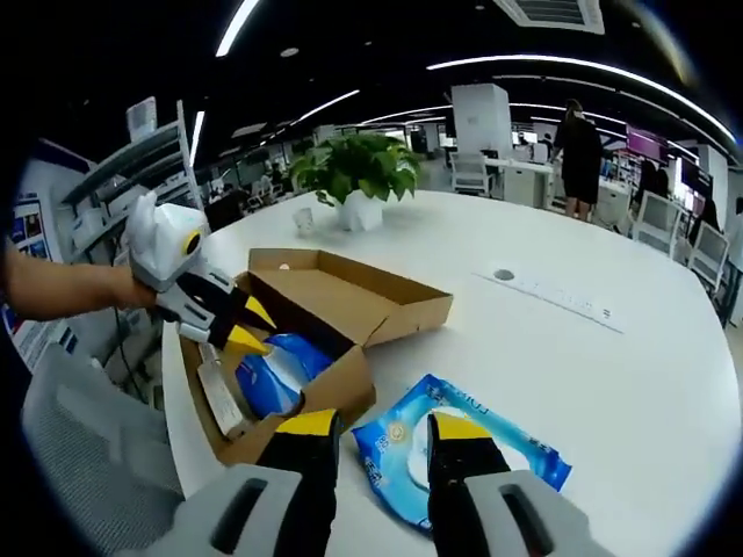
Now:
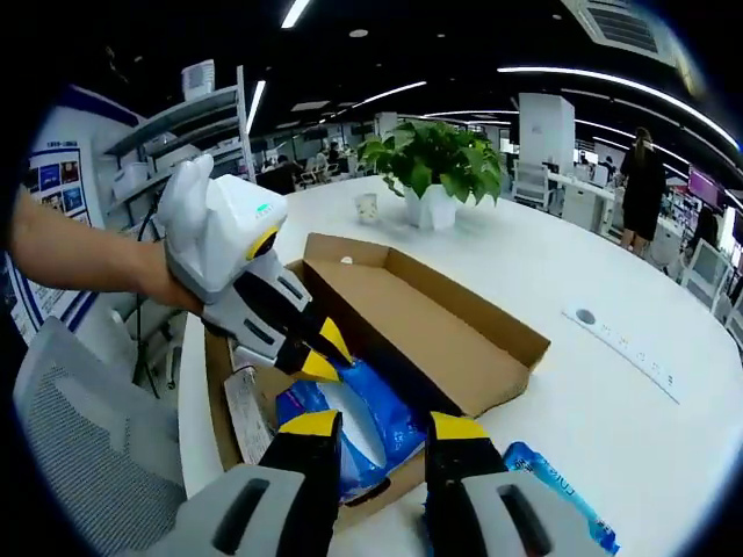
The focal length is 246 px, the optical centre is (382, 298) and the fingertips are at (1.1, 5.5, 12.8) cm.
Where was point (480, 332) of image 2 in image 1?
[395, 301]
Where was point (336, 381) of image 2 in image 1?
[268, 347]
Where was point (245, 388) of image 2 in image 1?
[214, 373]
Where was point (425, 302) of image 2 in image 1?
[349, 287]
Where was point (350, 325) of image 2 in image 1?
[288, 312]
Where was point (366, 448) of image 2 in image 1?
[296, 386]
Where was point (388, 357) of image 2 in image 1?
[317, 330]
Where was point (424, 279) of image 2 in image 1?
[348, 269]
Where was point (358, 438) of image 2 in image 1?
[294, 385]
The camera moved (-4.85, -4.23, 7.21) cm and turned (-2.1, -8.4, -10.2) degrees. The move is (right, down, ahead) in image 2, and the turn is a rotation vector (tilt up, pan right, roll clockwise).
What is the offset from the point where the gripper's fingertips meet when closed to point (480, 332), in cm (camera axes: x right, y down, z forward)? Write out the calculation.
In image 1: (395, 301)
Lens distortion: too large to triangulate
Depth by eye ~ 28.6 cm
Right of the camera ~ 12.0 cm
Down from the camera ~ 4.2 cm
From the fingertips = (right, down, depth) - fingertips = (12.0, 4.2, 28.6) - (1.1, 5.5, 12.8) = (10.9, -1.3, 15.8) cm
Would closing now pinch that exact spot? no
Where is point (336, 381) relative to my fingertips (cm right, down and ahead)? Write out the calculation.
In image 1: (268, 347)
Lens distortion: small
With the camera's turn undone = (268, 347) rotated by (2.1, 8.4, 10.2) degrees = (304, 319)
Parallax in y = 319 - 381 = -62 px
Pixels from centre = 319 - 298 = 21 px
Depth = (focal length * move down - pixels from centre * move ahead) / parallax = (246 * (-4.23) - 21 * 7.21) / (-62) = (-1040.58 - 151.41) / (-62) = -1191.99 / (-62) = 19.2 cm
Right of the camera ~ -3.8 cm
Down from the camera ~ 6.8 cm
From the fingertips = (right, down, depth) - fingertips = (-3.8, 6.8, 19.2) - (1.1, 5.5, 12.8) = (-4.9, 1.3, 6.4) cm
Would closing now pinch that exact spot? no
